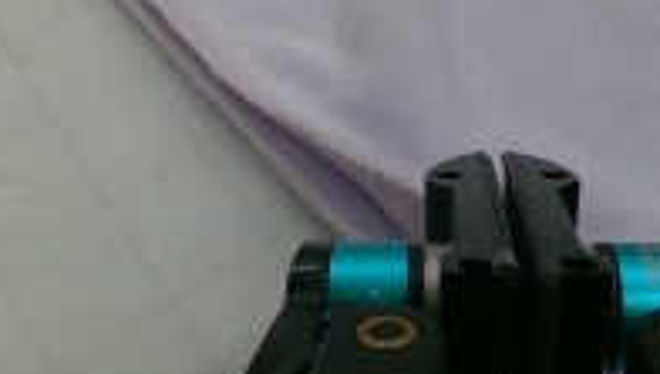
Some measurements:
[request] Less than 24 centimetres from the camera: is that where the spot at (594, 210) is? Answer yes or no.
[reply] Yes
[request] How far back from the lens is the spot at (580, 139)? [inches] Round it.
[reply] 6 inches
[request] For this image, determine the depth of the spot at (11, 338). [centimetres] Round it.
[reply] 12 centimetres
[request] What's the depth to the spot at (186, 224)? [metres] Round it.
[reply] 0.14 metres
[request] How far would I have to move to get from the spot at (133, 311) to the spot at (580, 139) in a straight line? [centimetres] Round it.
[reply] 9 centimetres
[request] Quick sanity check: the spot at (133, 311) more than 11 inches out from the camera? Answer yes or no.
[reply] No
